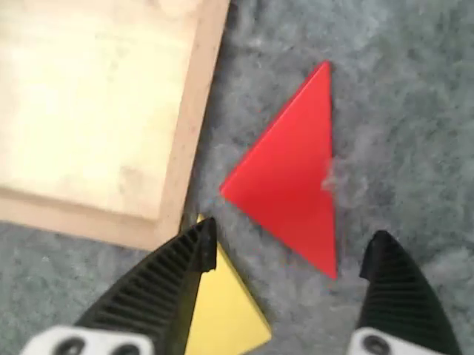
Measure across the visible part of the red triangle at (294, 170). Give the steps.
Real size ~ 4.4 cm
Endpoints: (231, 172), (329, 169)
Apparent size = sqrt((329 - 231)**2 + (172 - 169)**2) = 98 px
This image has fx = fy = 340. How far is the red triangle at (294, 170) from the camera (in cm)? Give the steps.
Distance from the camera = focal length * real size / apparent size = 340 * 4.4 / 98 = 15.3 cm
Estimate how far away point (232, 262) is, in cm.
16.1
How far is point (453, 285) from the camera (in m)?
0.166
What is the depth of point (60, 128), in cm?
14.2
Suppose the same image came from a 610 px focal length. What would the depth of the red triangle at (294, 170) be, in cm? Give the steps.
Distance from the camera = focal length * real size / apparent size = 610 * 4.4 / 98 = 27.4 cm
